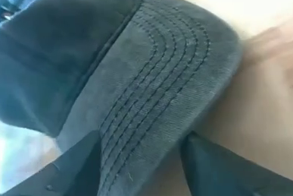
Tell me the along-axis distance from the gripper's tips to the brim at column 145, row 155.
That'd be 0.7 centimetres.

